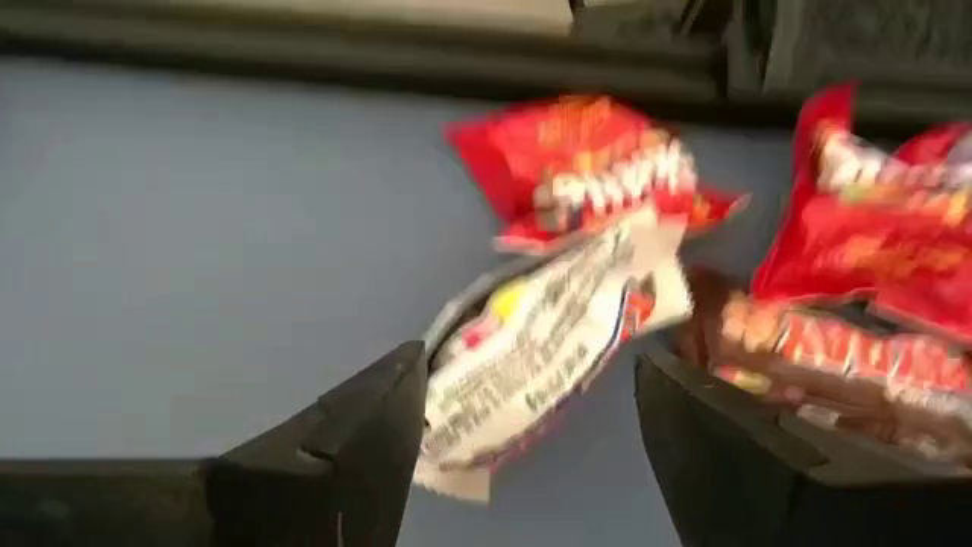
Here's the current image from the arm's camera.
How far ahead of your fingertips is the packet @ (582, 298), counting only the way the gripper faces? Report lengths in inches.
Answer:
0.9 inches
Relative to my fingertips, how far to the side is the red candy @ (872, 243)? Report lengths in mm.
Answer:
92 millimetres right
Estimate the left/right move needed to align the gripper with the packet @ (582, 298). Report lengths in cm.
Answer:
1.4 centimetres right
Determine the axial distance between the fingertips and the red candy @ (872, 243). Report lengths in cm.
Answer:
3.0 centimetres
